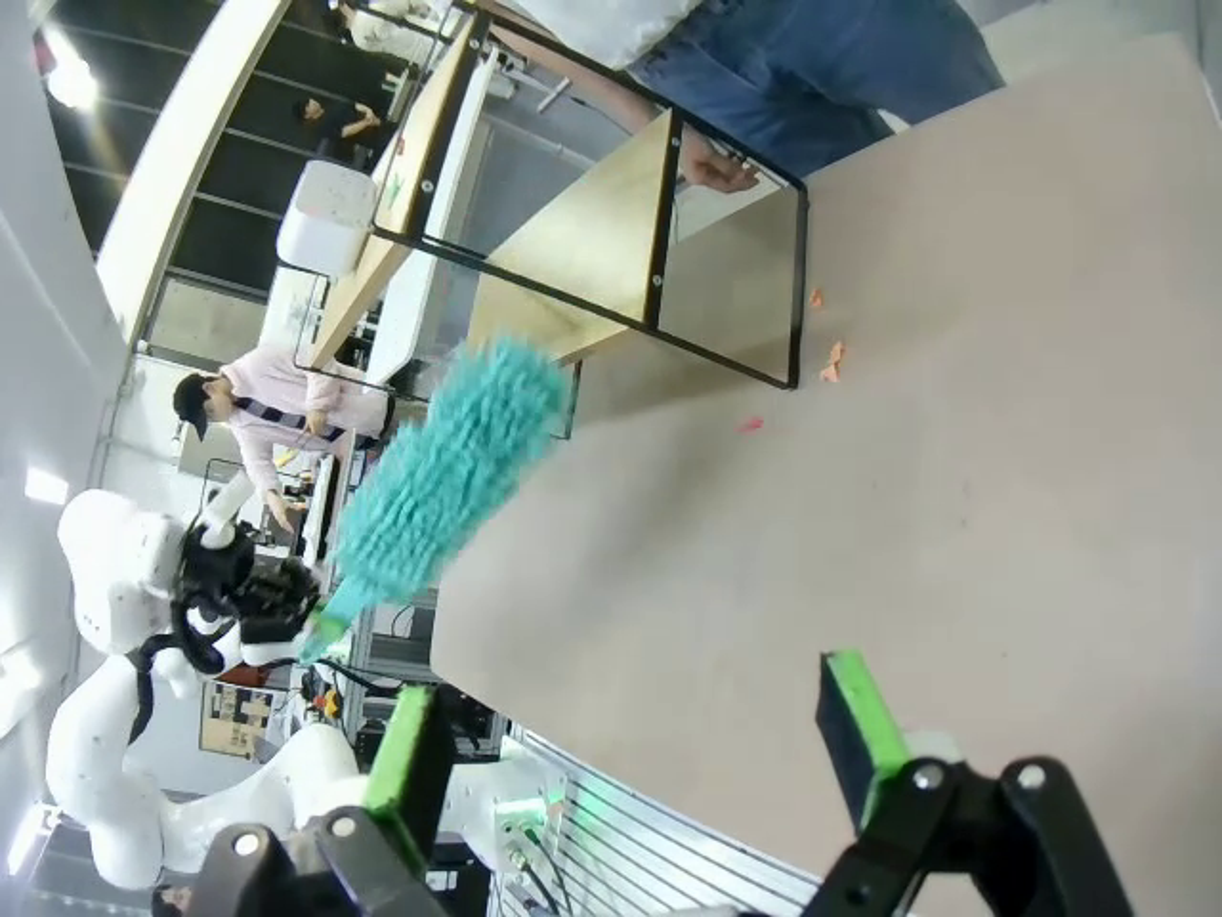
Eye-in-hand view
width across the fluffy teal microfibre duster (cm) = 10.2
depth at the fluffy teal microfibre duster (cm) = 55.7
